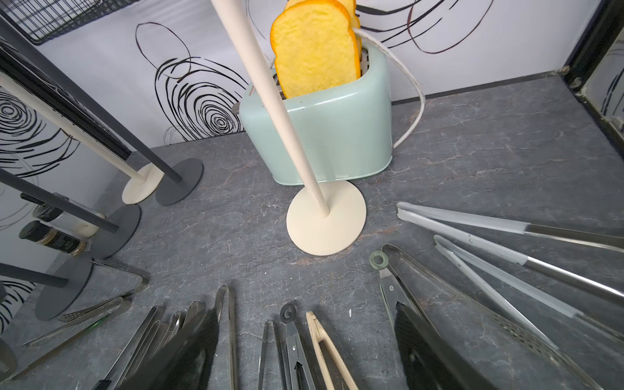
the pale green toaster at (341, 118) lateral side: Right.
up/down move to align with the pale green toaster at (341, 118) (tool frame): Up by 43 millimeters.
